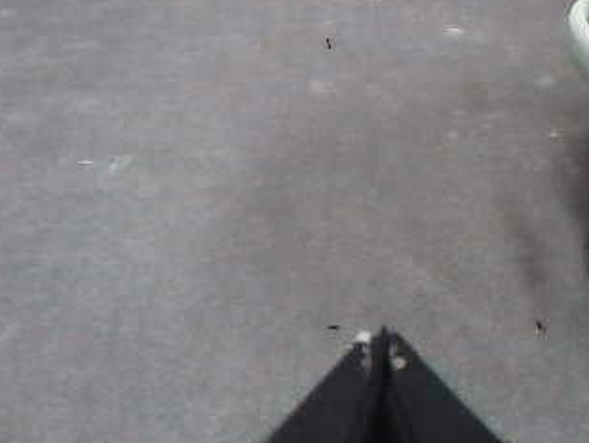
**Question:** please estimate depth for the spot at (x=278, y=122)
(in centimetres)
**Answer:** About 42.9 centimetres

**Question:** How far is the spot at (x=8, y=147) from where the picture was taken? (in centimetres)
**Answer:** About 42.7 centimetres

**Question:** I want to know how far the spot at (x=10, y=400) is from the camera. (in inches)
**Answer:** About 11.4 inches

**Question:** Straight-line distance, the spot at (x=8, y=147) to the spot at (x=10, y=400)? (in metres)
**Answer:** About 0.171 metres

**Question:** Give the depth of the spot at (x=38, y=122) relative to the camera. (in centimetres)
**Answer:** About 44.5 centimetres

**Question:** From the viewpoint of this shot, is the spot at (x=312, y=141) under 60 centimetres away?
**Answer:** Yes

